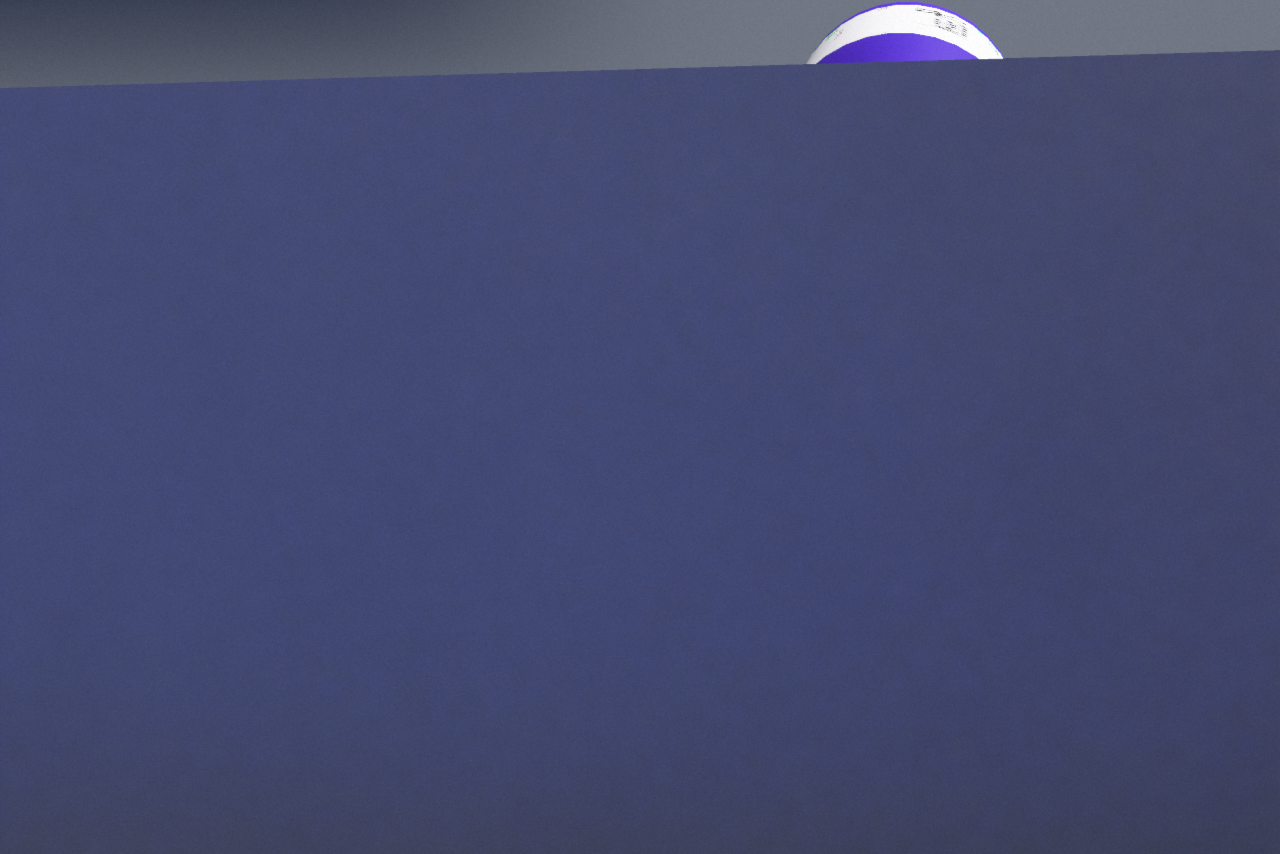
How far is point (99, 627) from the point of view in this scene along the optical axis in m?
0.609

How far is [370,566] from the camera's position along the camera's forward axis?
60.1 centimetres

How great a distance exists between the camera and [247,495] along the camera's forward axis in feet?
1.979

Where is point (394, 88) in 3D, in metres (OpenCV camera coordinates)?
(-0.049, -0.068, 0.593)

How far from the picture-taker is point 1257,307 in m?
0.576

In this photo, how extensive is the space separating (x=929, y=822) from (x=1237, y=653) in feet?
0.228

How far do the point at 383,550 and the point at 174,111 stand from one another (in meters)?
0.098

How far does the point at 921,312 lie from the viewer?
58.4cm

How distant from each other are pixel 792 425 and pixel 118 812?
0.527 feet

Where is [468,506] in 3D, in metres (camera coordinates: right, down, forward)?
(-0.035, 0.016, 0.598)

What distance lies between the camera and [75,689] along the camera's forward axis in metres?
0.611

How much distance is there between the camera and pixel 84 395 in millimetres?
605

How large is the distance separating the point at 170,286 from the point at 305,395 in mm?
35

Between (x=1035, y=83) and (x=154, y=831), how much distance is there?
23.4 cm

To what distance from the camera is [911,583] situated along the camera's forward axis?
1.931ft

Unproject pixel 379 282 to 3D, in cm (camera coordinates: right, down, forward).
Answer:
(-5.2, -2.9, 59.6)

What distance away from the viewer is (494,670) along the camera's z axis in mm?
600

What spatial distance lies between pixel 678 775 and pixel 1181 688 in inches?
3.99
